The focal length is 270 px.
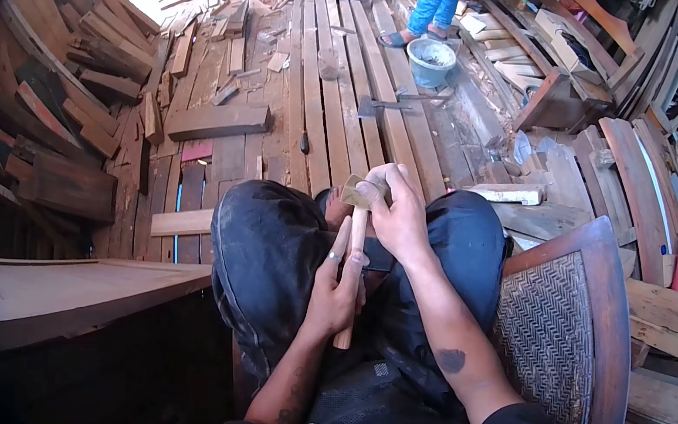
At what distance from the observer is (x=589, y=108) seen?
1.017 m

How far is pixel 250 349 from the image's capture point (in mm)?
369

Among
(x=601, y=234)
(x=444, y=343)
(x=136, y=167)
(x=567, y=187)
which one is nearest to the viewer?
(x=601, y=234)

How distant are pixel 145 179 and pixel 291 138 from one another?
0.884 meters

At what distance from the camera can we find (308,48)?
4.310ft

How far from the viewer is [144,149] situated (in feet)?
4.054

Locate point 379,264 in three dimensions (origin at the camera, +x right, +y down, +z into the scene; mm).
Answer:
(63, 85, 421)

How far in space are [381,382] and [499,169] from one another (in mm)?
1170

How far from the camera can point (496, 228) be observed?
0.380 m

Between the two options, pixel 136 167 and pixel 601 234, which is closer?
pixel 601 234

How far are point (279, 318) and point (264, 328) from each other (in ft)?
0.102

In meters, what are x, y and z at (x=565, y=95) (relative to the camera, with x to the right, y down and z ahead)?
(1.222, -0.619, 0.961)

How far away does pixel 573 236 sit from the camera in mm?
251

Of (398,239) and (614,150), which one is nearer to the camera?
(398,239)

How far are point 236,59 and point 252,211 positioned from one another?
1586 millimetres

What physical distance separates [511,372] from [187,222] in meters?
1.263

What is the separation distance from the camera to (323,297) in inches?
13.74

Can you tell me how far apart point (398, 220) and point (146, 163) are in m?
1.505

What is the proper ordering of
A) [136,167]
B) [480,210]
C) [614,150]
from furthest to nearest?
[136,167], [614,150], [480,210]

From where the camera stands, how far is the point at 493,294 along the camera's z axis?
357mm

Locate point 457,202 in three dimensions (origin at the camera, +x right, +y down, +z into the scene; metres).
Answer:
(0.187, -0.013, 0.394)

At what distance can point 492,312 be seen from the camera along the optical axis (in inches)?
14.52

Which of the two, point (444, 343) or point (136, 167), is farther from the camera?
point (136, 167)
